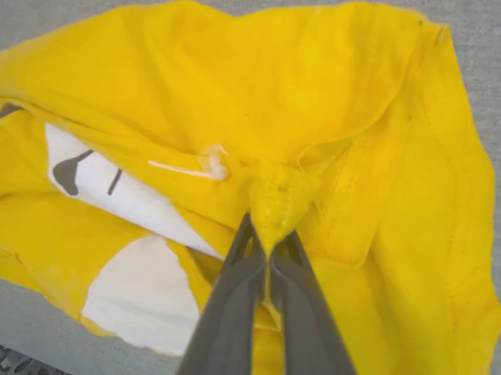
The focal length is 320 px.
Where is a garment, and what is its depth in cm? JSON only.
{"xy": [242, 86], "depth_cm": 12.5}
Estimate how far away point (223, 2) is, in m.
0.145
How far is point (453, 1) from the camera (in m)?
0.117
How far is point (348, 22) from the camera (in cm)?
11.3
